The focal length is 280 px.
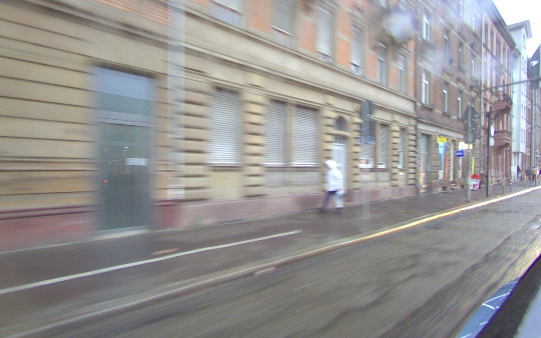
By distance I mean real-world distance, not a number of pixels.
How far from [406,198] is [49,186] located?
42.9ft

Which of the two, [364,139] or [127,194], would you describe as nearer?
[127,194]

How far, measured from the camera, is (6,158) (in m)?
4.58

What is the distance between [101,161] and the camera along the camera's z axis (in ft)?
18.8

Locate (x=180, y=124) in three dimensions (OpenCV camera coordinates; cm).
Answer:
(-200, -91, 648)

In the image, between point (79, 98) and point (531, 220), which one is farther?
point (531, 220)

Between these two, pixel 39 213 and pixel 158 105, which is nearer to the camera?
pixel 39 213

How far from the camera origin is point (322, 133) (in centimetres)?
995

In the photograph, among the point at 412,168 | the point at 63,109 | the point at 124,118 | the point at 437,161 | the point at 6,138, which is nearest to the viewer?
the point at 6,138

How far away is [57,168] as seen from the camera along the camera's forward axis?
5.03 metres

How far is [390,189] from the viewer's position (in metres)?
12.9

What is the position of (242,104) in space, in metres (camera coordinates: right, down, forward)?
(-0.68, -1.64, 7.74)

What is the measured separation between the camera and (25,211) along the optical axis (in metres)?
4.74

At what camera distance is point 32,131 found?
479cm

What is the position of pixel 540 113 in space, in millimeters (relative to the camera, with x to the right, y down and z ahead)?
(44916, -8191, 45932)

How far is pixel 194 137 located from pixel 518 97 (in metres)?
40.9

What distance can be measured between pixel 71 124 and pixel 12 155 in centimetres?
99

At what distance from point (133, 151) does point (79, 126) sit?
1.15 m

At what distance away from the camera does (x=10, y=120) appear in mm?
4619

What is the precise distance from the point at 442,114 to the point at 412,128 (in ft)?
15.5

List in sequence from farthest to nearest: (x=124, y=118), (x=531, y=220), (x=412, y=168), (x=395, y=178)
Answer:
(x=412, y=168) > (x=395, y=178) > (x=531, y=220) > (x=124, y=118)

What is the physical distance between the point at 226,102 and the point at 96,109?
3.11 meters

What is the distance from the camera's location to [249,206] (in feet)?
25.1
